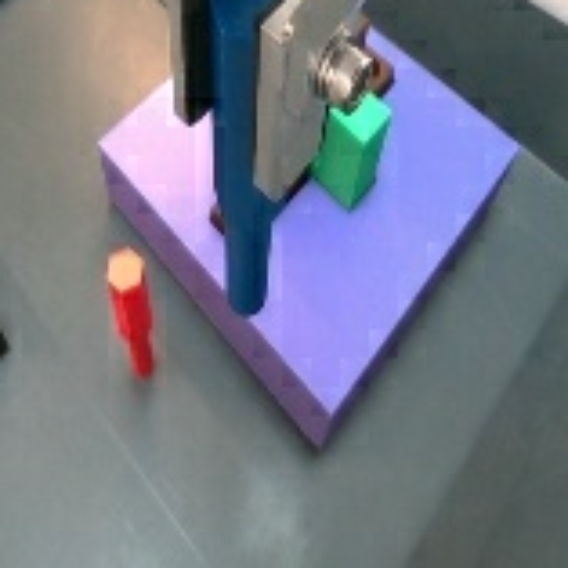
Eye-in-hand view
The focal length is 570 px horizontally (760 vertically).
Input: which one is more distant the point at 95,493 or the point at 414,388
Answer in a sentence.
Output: The point at 414,388 is the farther one.
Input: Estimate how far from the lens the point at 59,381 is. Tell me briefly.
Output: Estimated at 39.6 cm.
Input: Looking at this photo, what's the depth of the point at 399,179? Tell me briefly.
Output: Roughly 42.9 cm.
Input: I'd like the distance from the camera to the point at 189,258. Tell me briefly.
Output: 39.5 cm, roughly.
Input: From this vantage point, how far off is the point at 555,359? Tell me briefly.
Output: 42.1 cm from the camera.
